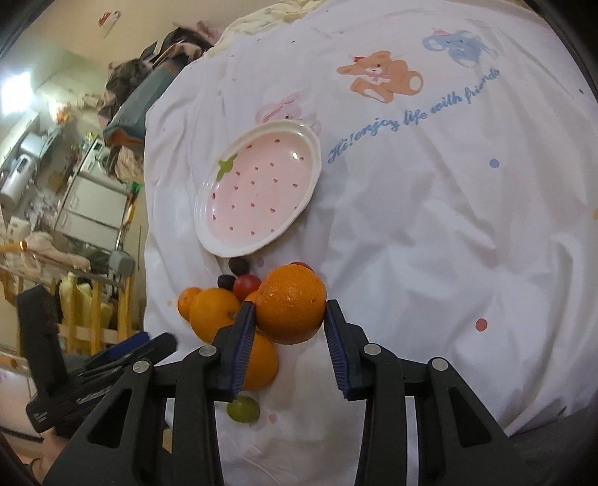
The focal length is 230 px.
Estimate the camera's range to point x=302, y=245.
[A] 19 in [B] 4 in [C] 41 in [D] 9 in
Answer: [D] 9 in
Estimate the camera's range to point x=228, y=233.
[A] 12 in [B] 6 in
Answer: [A] 12 in
Estimate the camera's range to point x=200, y=209.
[A] 12 in [B] 7 in
Answer: [A] 12 in
